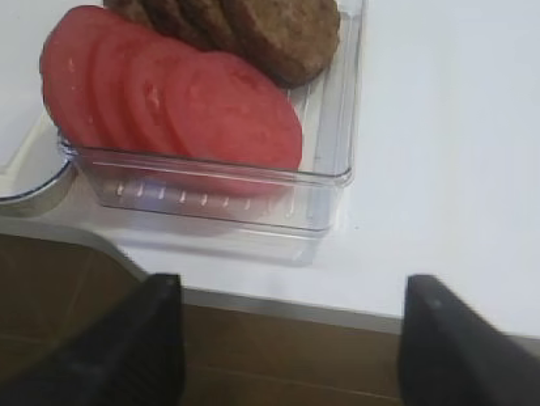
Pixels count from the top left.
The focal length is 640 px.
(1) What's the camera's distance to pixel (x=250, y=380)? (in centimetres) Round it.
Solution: 124 cm
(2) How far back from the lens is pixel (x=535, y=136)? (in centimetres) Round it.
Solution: 35 cm
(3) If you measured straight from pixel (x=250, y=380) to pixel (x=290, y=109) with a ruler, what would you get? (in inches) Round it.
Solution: 38 in
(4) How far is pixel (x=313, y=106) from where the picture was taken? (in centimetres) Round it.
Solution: 36 cm
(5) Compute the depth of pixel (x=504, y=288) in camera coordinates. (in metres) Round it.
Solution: 0.30 m
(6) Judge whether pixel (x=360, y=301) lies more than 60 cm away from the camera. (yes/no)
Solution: no
